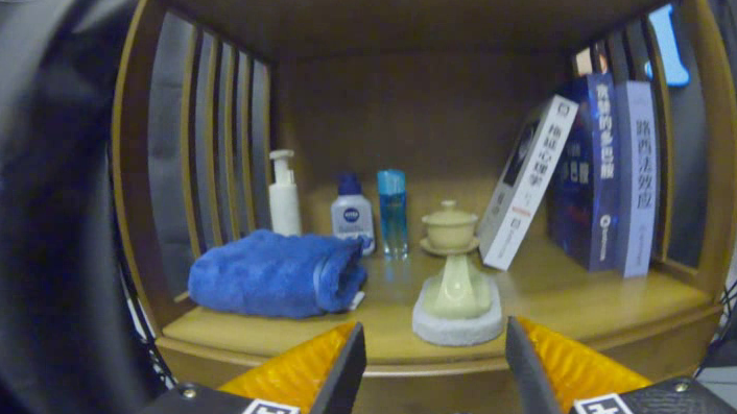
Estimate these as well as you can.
est. distance the bench located at (597, 296) to the point at (458, 47): 461 mm
the bench located at (597, 296) camera distance: 262 mm
the point at (206, 183) or the point at (389, 336) farther away: The point at (206, 183)
measured depth of the point at (289, 145): 561 mm
the point at (433, 39) depth: 446 mm
